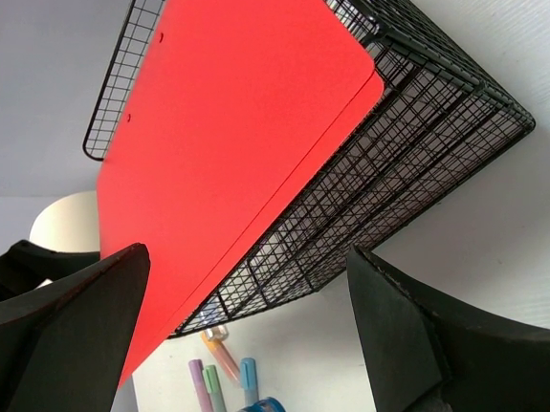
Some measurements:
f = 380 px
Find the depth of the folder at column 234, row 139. Roughly 19.6 centimeters.
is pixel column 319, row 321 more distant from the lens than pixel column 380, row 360 yes
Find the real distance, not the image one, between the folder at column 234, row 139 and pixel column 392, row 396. I get 13.9 centimeters.
